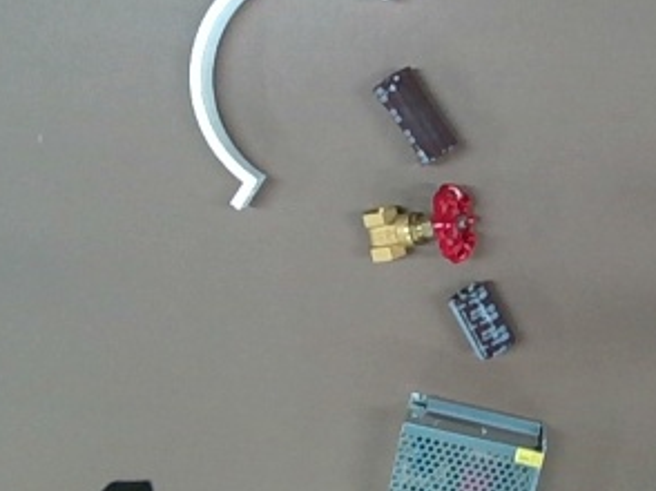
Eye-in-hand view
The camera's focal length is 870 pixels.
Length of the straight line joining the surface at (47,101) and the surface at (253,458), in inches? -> 11.7 inches
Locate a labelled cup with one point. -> can't see any labelled cup
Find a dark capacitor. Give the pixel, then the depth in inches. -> (485,318), 22.7 inches
